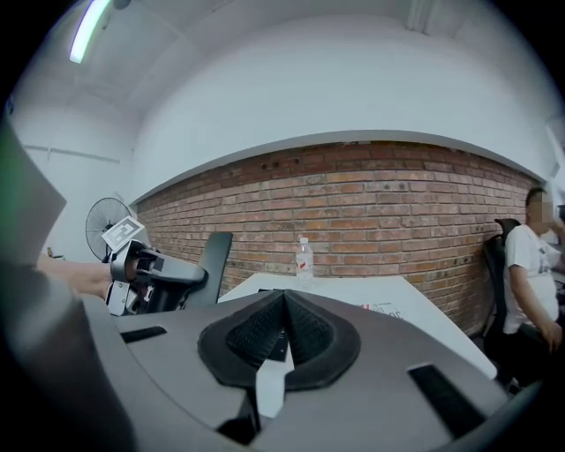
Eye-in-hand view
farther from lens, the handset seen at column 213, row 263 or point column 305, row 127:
point column 305, row 127
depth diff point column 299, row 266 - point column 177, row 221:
-0.510 m
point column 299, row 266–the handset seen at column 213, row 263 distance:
0.390 m
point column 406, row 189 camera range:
0.515 m
